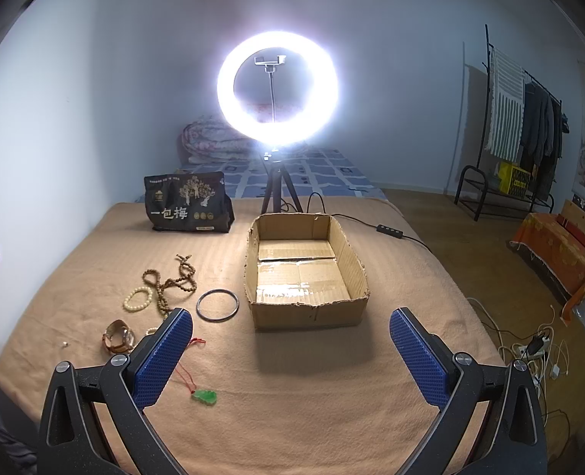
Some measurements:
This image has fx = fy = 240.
- I want to know how far the point at x=349, y=86 is from the camera.
- 1.451 m
- i need the depth for the point at x=452, y=83
- 1.349 m
- Is it the point at x=286, y=287 or the point at x=357, y=404 that's closer to the camera?
- The point at x=357, y=404
- The point at x=434, y=119 or the point at x=276, y=190, farther from camera?
- The point at x=434, y=119
- How far away from the viewer does the point at x=345, y=276 sit?
- 0.407 m
- I'm wondering how far the point at x=452, y=83 is from the point at x=276, y=190.
- 2.048 m
